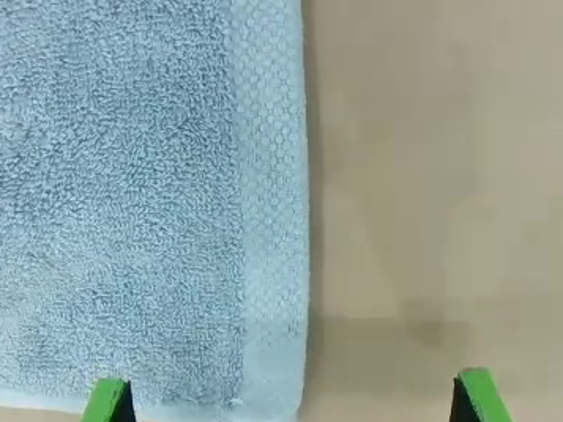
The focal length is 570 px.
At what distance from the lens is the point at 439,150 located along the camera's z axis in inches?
5.54

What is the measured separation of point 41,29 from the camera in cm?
13.7

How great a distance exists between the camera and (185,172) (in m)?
0.146

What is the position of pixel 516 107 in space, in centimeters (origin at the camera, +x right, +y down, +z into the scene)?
(6.0, -2.7, 13.7)

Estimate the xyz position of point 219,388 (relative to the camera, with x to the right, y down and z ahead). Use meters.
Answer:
(-0.018, 0.052, 0.163)

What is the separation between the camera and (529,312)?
15.1 centimetres

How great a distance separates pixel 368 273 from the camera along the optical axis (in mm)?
151

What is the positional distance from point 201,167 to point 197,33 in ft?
0.111

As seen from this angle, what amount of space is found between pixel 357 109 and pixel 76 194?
0.077m

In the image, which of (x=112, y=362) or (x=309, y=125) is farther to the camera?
(x=112, y=362)

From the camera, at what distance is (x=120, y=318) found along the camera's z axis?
15.8 cm

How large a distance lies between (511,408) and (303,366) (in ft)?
0.221

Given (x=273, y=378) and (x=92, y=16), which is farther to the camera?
(x=273, y=378)

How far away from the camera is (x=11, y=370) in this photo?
0.543 feet

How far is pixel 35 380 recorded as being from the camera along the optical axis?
166 millimetres

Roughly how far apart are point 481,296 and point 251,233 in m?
0.066

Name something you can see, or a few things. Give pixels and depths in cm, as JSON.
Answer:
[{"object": "brown worktop", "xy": [532, 126], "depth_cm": 13.8}]
